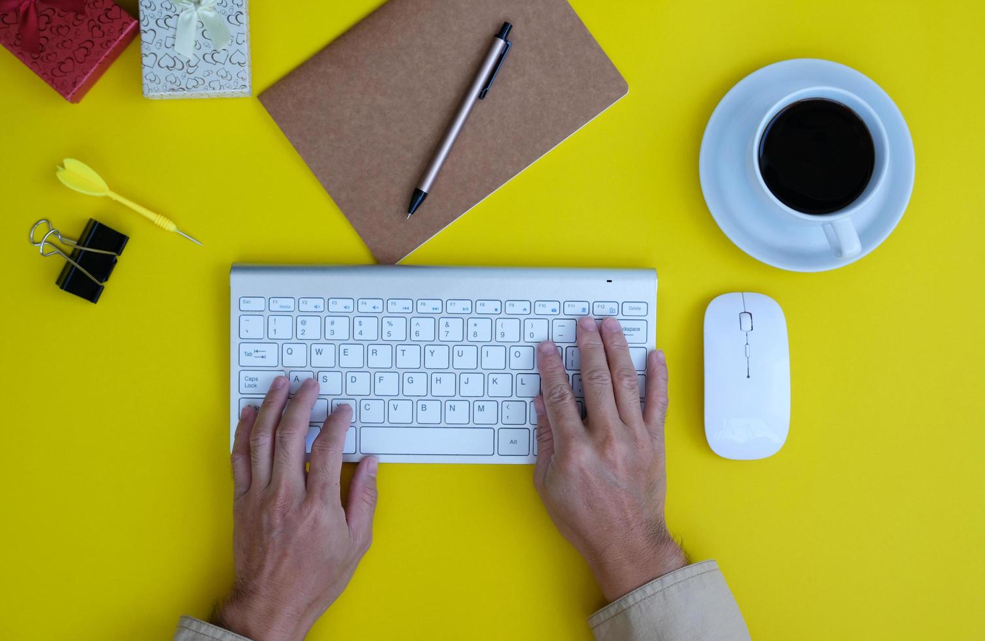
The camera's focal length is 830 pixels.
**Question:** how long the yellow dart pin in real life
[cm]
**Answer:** 11.0cm end to end.

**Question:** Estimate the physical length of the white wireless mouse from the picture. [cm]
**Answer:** Estimated 11.2cm.

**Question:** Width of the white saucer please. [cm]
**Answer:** Around 14.5cm, I'd say.

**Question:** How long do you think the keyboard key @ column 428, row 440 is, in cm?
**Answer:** 9.1cm, roughly.

